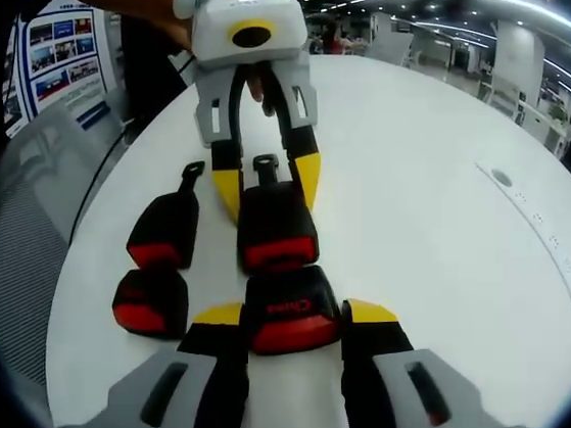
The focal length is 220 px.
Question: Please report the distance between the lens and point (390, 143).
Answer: 26.6 cm

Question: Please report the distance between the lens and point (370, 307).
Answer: 9.1 cm

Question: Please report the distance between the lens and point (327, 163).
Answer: 23.6 cm

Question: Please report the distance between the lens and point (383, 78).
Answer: 58.8 cm

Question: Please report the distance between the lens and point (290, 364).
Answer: 10.1 cm

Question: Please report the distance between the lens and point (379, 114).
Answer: 34.4 cm

